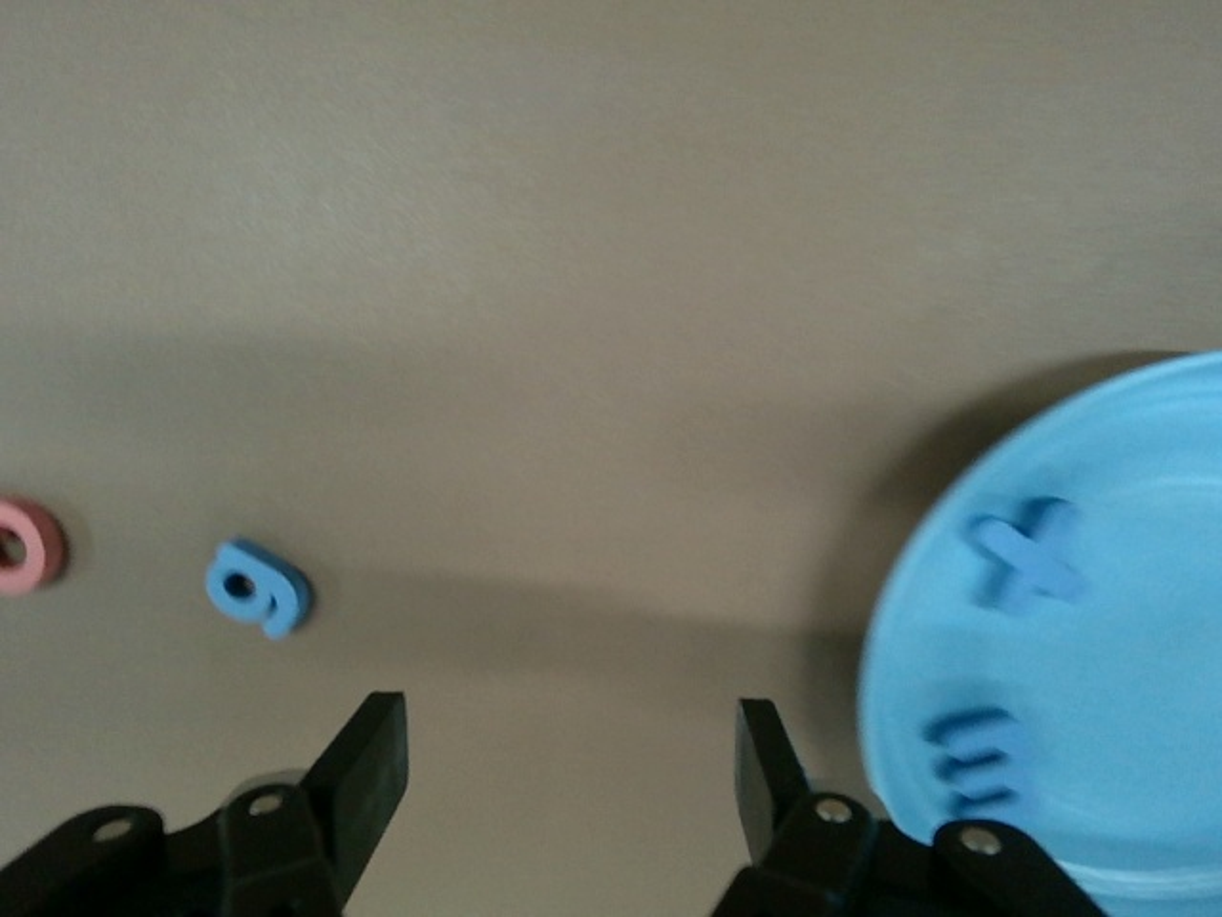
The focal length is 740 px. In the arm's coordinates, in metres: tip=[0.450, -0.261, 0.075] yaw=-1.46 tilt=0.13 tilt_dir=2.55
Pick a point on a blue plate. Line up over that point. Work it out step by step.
Blue plate: pixel (1041, 673)
Spot straight below the gripper: (605, 609)
Error right in the image ≈ 0.139 m
Error up in the image ≈ -0.019 m
Image right, in the arm's axes = (cos(yaw), sin(yaw)) = (cos(-1.46), sin(-1.46)) = (0.111, -0.994)
Image up, in the arm's axes = (-sin(yaw), cos(yaw)) = (0.994, 0.111)
Move = error right * image right + error up * image up = 0.139 * (0.111, -0.994) + (-0.019) * (0.994, 0.111) = (-0.003, -0.140) m
Target = tip + move = (0.450, -0.261) + (-0.003, -0.140) = (0.447, -0.401) m
Length of the move = sqrt((-0.003)^2 + (-0.140)^2) = 0.140 m
Lined up to begin with (within 0.02 m)? 0.140 >= 0.02, so no
